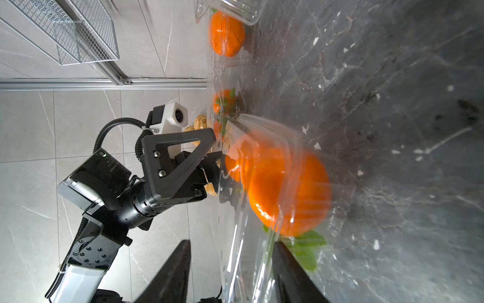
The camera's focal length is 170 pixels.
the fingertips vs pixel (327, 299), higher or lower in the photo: higher
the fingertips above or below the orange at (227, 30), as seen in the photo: below
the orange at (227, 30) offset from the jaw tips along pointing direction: 24.8 cm
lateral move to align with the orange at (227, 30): 1.1 cm to the left
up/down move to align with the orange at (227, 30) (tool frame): 12.7 cm up
